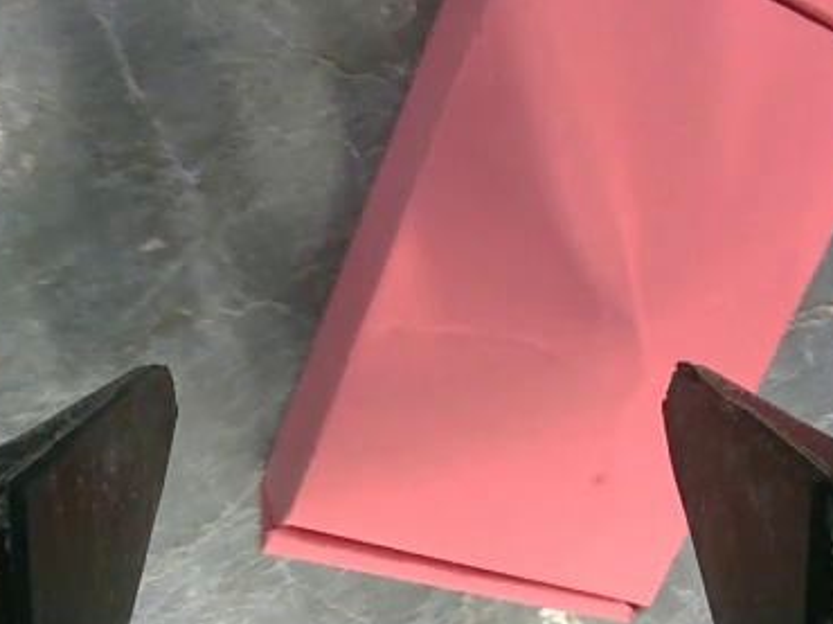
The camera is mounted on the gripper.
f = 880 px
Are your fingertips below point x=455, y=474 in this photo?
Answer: No.
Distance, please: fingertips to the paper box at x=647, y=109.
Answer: Close to 6.1 cm.
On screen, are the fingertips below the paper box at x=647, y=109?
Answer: Yes.
